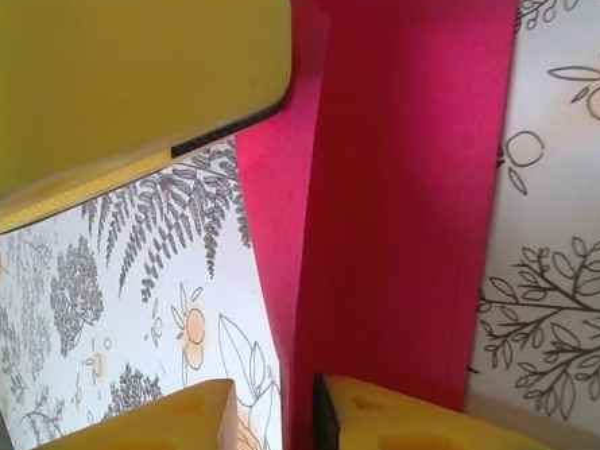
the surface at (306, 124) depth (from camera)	3.5 in
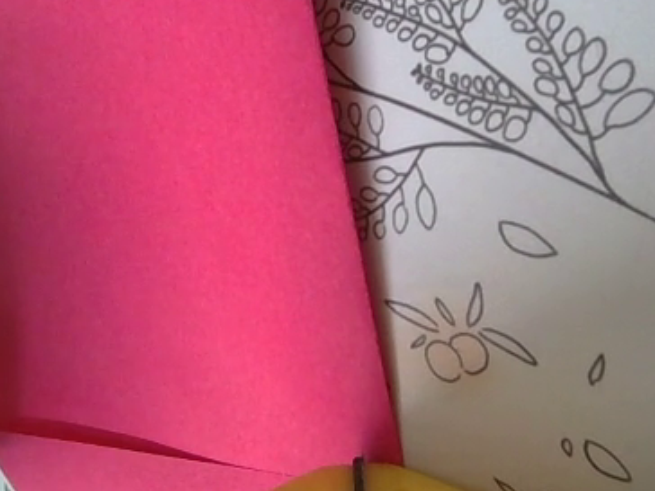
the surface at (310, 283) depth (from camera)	3.6 in
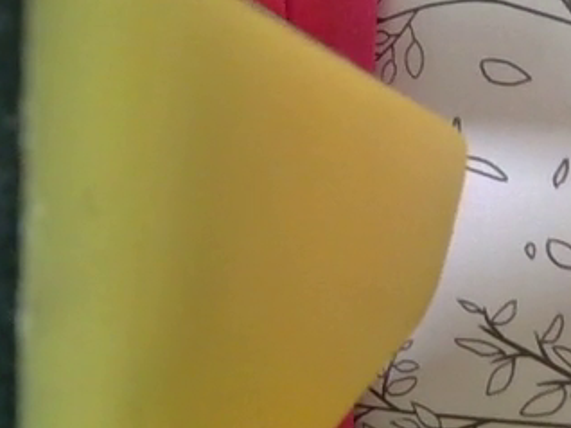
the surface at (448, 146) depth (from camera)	1.9 in
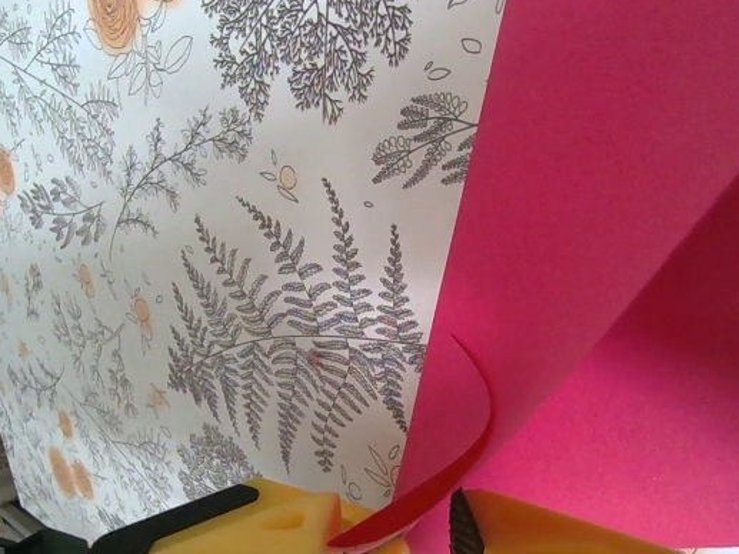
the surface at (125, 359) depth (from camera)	11.3 in
